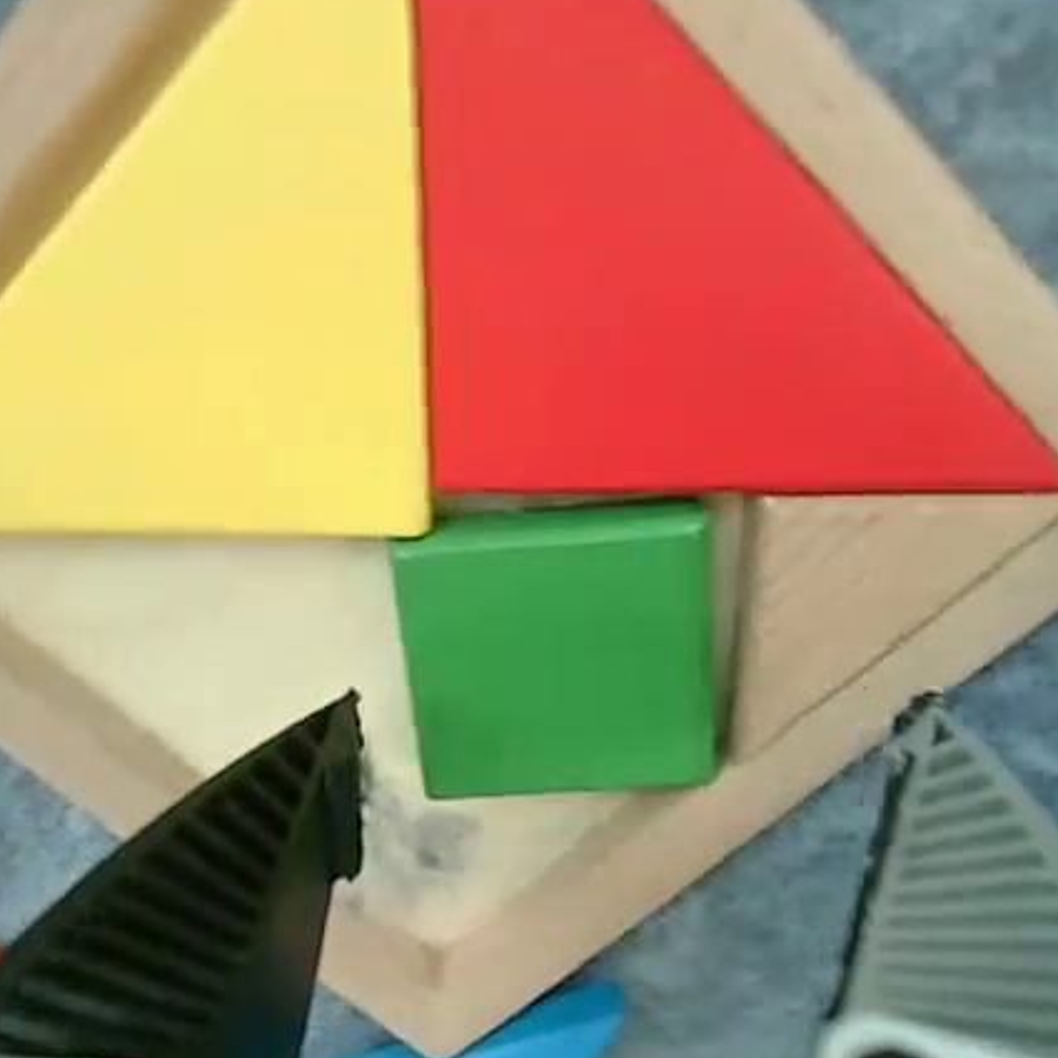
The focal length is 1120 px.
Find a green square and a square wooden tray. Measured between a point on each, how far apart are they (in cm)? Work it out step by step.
Green square: at (555, 622), depth: about 12.4 cm
Square wooden tray: at (121, 664), depth: about 13.6 cm
Difference in the image plane: about 5.1 cm
Depth difference = 13.6 - 12.4 = 1.2 cm
Distance = sqrt(difference in the image plane^2 + depth difference^2) = sqrt(5.1^2 + 1.2^2) = 5.2 cm
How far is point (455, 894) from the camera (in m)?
0.148
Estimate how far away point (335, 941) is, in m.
0.147
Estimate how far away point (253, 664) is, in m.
0.136
